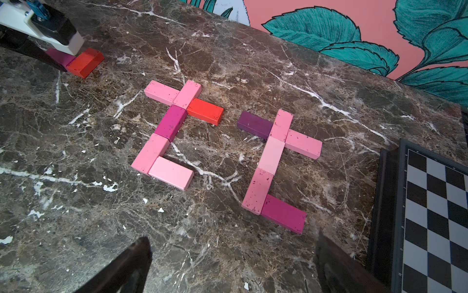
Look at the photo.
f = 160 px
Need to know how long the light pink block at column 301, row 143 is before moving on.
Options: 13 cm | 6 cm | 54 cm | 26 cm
6 cm
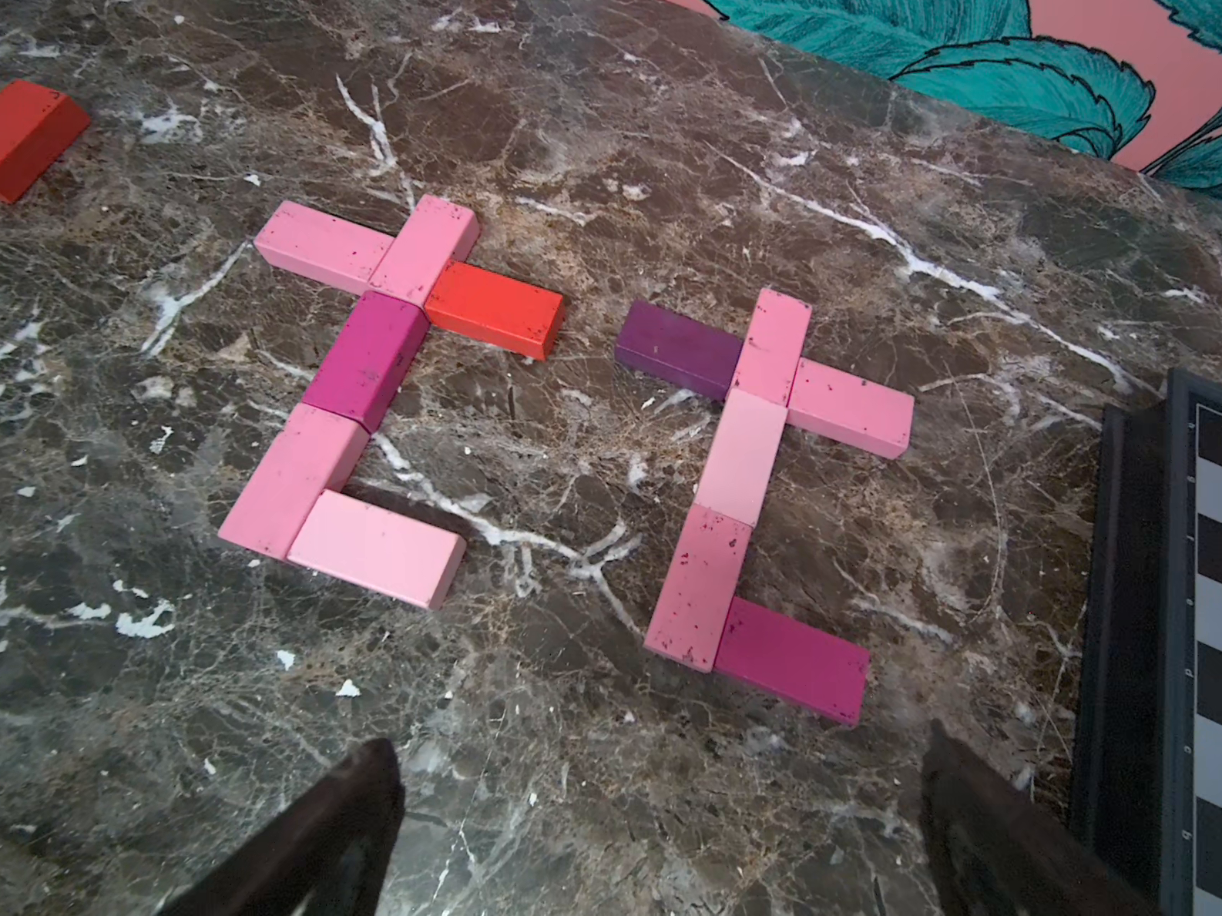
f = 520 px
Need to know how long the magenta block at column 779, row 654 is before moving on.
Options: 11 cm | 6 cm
6 cm
